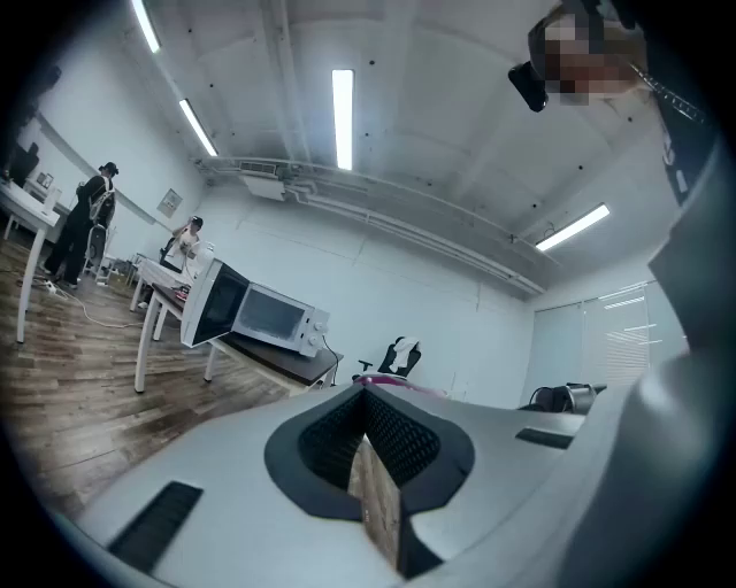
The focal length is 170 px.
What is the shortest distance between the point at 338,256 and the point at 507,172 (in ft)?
10.29

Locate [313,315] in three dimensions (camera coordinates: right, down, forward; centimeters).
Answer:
(-26.8, 10.3, 82.8)

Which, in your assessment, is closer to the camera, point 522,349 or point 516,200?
point 516,200

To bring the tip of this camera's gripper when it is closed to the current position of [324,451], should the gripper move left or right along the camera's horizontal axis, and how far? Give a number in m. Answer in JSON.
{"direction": "left", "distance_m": 0.028}

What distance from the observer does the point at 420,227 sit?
2612 mm

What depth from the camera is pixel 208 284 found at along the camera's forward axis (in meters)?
0.35

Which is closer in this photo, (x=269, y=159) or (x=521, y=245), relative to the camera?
(x=269, y=159)

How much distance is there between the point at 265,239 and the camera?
2984 millimetres

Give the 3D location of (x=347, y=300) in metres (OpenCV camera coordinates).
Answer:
(-0.331, 0.099, 2.838)

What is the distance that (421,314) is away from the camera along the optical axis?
9.466 feet

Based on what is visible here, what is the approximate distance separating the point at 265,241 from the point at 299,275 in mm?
1041

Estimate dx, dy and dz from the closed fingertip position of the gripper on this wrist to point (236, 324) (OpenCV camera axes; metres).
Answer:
(-0.585, 0.079, 0.541)

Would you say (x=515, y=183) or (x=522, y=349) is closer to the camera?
(x=515, y=183)

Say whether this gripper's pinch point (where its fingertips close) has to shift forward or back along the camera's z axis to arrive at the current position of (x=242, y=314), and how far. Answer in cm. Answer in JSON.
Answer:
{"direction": "forward", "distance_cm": 57.6}

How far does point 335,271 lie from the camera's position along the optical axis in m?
2.94

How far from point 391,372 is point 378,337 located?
2.285ft

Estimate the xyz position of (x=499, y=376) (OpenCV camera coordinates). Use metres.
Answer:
(2.552, 1.592, 2.713)

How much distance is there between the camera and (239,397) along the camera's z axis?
1237 mm

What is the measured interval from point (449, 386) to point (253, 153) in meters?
5.71

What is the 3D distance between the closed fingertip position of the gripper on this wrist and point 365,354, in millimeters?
2695

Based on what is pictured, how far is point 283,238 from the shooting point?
3015mm

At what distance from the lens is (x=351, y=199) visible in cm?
289.9

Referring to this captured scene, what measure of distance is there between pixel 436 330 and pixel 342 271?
6.275 ft

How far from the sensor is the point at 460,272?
313.5 cm

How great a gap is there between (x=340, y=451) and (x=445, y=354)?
3.14m
